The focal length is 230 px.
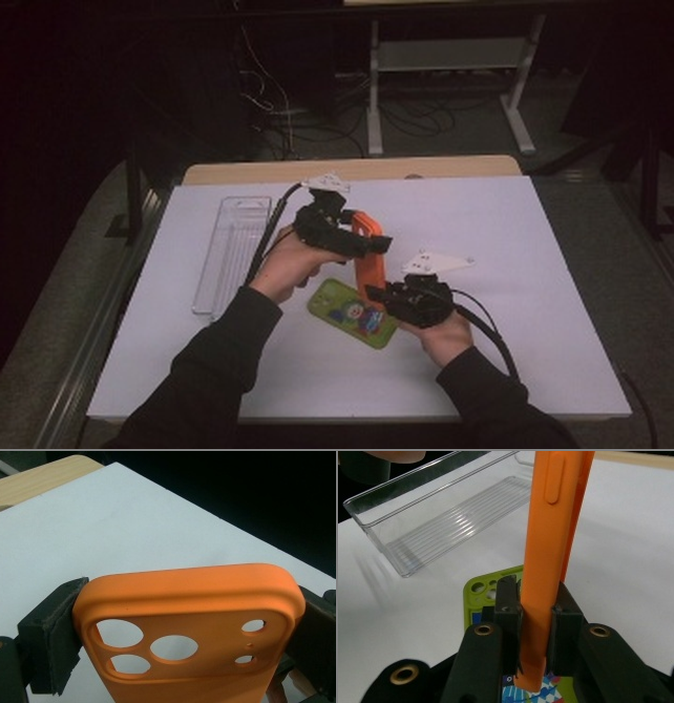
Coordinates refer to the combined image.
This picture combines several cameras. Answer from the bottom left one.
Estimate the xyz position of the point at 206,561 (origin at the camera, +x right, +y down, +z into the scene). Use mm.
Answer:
(59, -23, 354)

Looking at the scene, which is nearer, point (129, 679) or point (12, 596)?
point (129, 679)

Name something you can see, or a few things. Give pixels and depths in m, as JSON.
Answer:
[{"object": "orange case", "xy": [188, 608], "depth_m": 0.065}]

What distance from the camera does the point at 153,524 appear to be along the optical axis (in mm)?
377

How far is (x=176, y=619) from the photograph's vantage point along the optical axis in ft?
0.22

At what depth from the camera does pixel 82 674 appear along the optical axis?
0.20 meters

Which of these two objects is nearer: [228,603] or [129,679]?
[228,603]

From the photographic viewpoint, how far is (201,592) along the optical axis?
65 mm

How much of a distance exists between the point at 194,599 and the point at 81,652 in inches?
7.49

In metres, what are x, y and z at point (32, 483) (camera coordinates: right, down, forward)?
(-0.239, -0.166, 0.388)

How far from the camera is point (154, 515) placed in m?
0.39

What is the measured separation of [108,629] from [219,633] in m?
0.19

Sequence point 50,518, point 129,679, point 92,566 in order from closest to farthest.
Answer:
point 129,679
point 92,566
point 50,518

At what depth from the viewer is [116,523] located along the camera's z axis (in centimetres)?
35.2

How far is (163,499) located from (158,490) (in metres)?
0.03

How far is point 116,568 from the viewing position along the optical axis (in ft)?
0.97

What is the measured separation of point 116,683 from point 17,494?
15.54 inches

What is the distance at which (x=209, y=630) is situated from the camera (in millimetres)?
71
